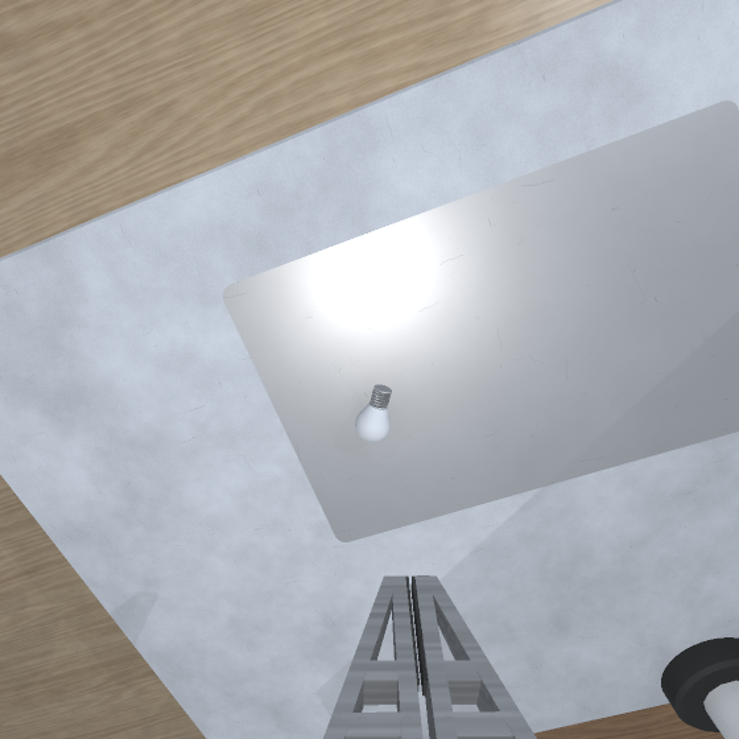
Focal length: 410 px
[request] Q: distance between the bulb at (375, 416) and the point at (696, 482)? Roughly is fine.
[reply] Approx. 24 cm
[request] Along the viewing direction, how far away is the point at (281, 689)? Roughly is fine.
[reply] Approx. 37 cm
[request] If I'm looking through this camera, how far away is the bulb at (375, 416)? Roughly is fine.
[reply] Approx. 25 cm
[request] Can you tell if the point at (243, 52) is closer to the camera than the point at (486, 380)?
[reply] No
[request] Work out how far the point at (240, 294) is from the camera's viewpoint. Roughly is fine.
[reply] Approx. 25 cm
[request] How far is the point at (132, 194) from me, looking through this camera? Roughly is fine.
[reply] Approx. 91 cm
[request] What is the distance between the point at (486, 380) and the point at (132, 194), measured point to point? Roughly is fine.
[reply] Approx. 97 cm
